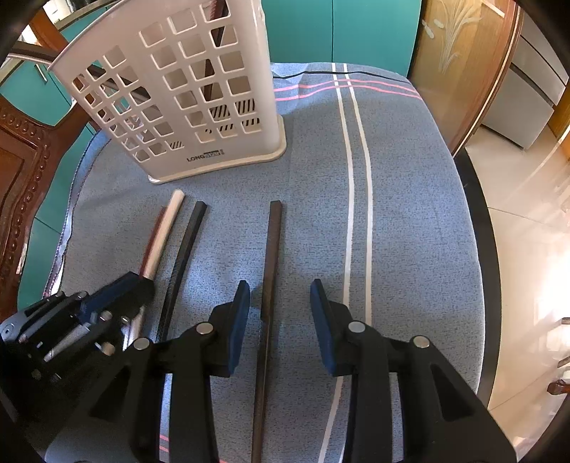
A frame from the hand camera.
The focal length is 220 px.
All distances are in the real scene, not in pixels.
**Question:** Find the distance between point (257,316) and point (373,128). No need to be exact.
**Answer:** roughly 17 cm

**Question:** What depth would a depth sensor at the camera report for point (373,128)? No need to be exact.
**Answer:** roughly 16 cm

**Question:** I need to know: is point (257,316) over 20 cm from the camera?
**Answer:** no

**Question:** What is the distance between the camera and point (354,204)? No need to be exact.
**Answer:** roughly 14 cm

